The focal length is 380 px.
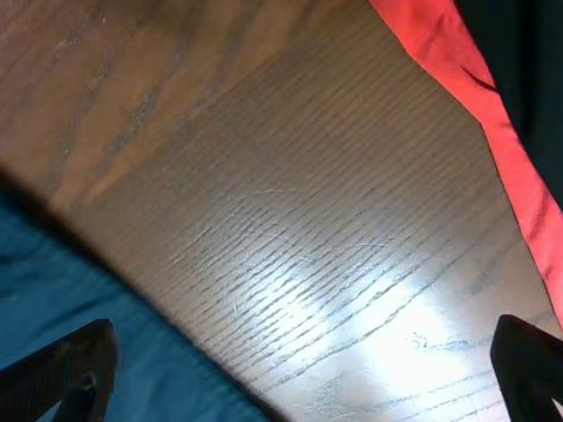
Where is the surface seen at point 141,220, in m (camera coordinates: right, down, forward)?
(-0.079, 0.006, 0.219)

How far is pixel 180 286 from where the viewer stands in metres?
0.23

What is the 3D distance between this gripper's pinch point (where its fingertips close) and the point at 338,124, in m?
0.13

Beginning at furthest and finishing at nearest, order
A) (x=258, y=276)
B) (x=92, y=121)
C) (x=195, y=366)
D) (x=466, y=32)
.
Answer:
(x=195, y=366) → (x=258, y=276) → (x=92, y=121) → (x=466, y=32)

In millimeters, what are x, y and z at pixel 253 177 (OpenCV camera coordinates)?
(-15, -18, 208)

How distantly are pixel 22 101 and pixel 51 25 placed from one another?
0.136 feet

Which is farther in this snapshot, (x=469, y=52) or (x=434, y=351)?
(x=434, y=351)

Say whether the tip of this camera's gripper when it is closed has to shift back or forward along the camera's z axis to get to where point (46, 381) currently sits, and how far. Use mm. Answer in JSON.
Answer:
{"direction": "back", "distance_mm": 21}

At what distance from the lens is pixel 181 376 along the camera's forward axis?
25.3cm

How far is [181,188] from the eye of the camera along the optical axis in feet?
0.69

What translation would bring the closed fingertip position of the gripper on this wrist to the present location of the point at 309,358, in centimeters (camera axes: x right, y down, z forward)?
(1.3, 6.0, 15.0)

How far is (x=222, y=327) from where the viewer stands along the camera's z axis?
239 millimetres

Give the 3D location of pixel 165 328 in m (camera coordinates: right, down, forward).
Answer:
(-0.072, 0.074, 0.242)

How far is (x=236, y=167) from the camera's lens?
206 millimetres

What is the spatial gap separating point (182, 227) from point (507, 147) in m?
0.18

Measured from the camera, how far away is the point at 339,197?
210 mm

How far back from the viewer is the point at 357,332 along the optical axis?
23.7cm

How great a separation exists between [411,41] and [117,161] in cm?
16.3

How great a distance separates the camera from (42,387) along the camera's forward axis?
7.2cm

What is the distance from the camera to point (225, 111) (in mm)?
197

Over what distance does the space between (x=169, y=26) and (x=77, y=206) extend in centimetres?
11.0

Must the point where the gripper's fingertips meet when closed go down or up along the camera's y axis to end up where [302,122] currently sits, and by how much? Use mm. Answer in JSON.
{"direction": "up", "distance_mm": 80}

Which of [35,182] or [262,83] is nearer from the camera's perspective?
[262,83]

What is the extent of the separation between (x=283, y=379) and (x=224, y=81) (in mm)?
188

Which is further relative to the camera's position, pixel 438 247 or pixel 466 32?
pixel 438 247

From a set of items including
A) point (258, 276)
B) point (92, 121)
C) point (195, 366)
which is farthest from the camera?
point (195, 366)

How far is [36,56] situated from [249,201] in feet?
0.41
